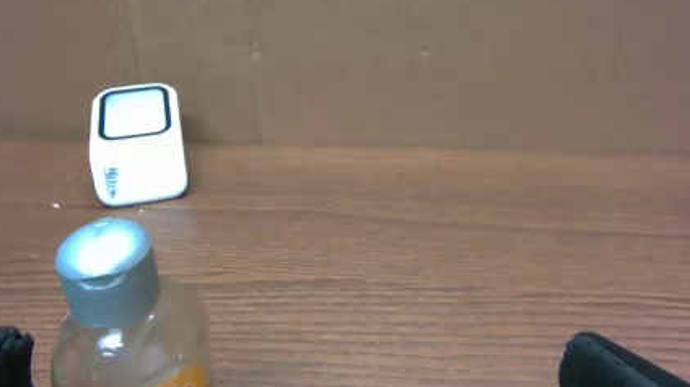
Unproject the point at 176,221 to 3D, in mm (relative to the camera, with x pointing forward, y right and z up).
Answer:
(492, -160, -27)

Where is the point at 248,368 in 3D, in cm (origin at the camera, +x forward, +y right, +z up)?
(33.6, -6.2, -11.0)

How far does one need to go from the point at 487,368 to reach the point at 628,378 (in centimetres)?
27.2

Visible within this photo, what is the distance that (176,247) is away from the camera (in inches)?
17.87

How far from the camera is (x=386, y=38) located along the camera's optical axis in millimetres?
570

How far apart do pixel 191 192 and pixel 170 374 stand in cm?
37.4

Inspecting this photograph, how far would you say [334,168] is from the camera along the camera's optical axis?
587mm

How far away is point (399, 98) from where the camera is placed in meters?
0.603

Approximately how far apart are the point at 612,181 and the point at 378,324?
32.2 centimetres

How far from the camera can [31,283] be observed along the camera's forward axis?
0.409 metres

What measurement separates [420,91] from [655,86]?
0.241m

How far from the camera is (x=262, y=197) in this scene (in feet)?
1.747

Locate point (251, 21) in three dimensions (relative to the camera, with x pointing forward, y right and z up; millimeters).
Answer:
(577, -106, 193)

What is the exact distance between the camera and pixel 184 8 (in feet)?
1.897

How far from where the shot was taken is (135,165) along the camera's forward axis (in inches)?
19.66

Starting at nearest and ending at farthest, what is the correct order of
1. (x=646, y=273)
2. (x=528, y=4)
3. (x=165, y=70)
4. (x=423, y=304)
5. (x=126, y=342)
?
(x=126, y=342) < (x=423, y=304) < (x=646, y=273) < (x=528, y=4) < (x=165, y=70)

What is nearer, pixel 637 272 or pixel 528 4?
pixel 637 272

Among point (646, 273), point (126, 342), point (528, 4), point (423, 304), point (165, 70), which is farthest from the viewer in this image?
point (165, 70)

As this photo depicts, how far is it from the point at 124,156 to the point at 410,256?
0.285 metres

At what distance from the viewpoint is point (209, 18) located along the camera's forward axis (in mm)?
582

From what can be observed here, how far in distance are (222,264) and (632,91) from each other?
0.457 m

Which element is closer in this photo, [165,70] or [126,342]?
[126,342]
